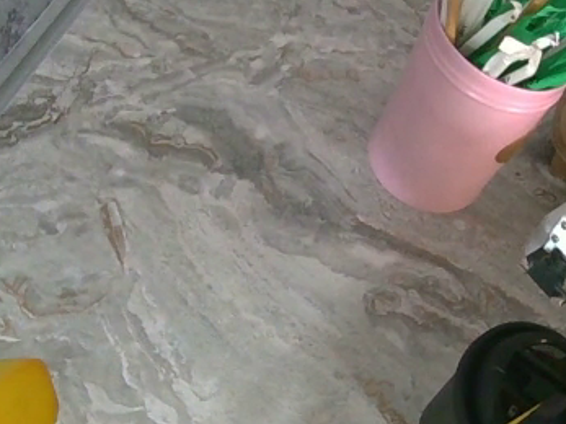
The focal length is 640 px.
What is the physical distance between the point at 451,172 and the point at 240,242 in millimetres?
162

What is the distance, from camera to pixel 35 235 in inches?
17.77

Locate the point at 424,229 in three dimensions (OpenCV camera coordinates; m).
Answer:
(0.113, 0.014, 0.503)

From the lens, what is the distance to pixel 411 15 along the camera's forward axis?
62.6 centimetres

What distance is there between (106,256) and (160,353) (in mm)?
76

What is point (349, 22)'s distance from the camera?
60.5 cm

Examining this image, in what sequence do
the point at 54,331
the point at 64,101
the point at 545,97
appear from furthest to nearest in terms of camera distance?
the point at 64,101, the point at 54,331, the point at 545,97

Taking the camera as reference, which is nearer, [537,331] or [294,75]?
[537,331]

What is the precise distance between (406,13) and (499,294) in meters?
0.30

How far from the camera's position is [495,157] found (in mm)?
447

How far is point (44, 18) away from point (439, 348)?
453 mm

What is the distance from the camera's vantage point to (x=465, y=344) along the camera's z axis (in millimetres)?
461

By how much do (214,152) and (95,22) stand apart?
0.16 m

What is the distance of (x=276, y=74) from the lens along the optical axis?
55.7cm

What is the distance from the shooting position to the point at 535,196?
538 millimetres

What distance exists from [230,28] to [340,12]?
11.2cm

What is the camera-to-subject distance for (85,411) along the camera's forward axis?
15.88 inches

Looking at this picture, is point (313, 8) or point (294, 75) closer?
point (294, 75)

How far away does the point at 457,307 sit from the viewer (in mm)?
474

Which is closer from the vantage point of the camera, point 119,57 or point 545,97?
point 545,97

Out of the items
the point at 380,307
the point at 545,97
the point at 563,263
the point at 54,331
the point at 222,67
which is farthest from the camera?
the point at 222,67

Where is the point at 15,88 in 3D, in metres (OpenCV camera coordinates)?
(-0.205, -0.096, 0.512)

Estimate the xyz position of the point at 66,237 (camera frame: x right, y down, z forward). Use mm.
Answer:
(-144, 16, 454)
